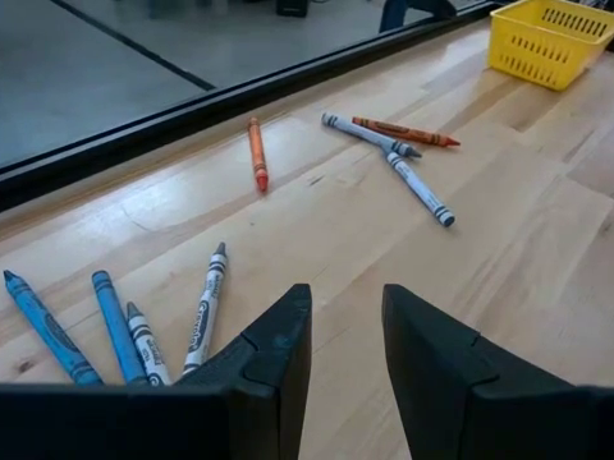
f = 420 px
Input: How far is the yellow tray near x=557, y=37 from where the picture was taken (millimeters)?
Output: 414 millimeters
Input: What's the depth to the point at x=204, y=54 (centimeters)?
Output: 265.0 centimeters
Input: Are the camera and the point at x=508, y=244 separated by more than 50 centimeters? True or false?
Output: False
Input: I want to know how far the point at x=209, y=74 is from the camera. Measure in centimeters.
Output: 243.5 centimeters
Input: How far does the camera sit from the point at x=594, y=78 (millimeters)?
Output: 484 millimeters
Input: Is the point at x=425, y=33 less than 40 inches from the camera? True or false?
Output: True
